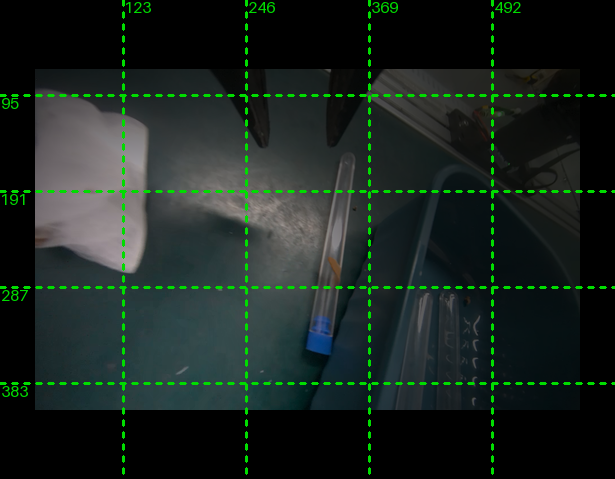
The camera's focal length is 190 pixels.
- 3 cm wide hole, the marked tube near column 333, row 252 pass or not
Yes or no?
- Yes.
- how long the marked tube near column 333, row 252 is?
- Roughly 17.0 cm.
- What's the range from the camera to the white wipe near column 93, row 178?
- Roughly 9.9 cm.
